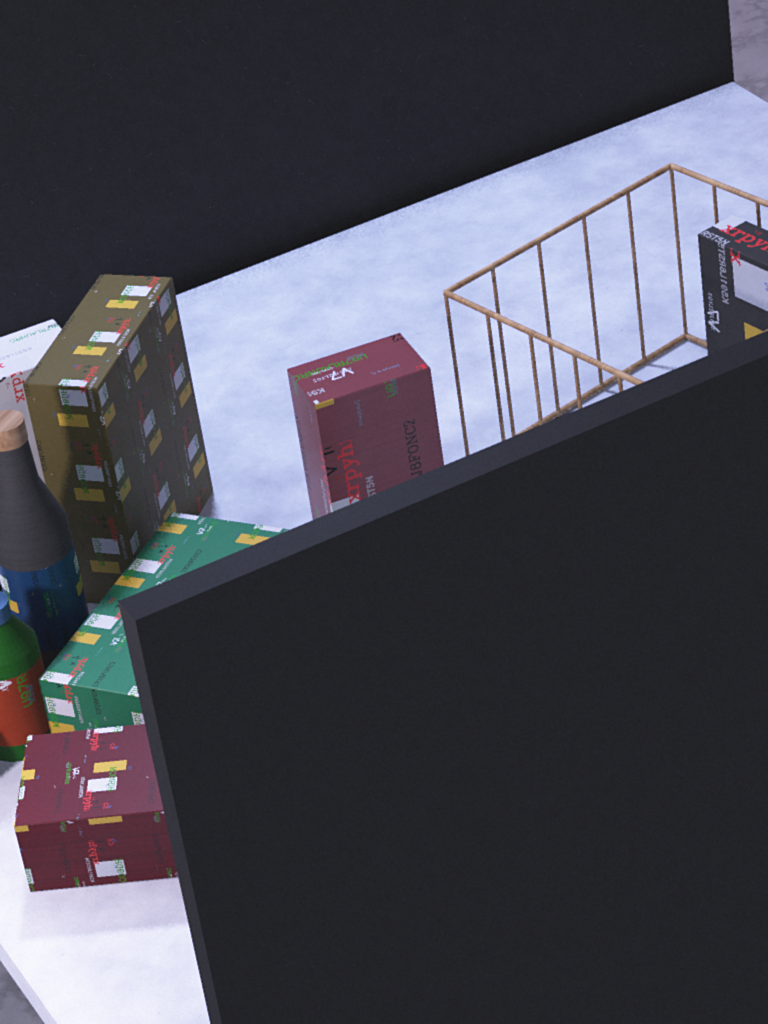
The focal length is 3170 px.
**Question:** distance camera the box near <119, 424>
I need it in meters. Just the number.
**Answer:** 2.45

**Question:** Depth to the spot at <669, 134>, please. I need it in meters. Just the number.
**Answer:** 3.06

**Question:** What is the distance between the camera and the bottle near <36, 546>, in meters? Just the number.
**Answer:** 2.37

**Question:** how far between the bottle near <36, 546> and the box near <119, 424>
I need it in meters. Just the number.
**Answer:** 0.14

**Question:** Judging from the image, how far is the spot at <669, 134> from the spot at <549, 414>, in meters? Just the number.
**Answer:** 0.50

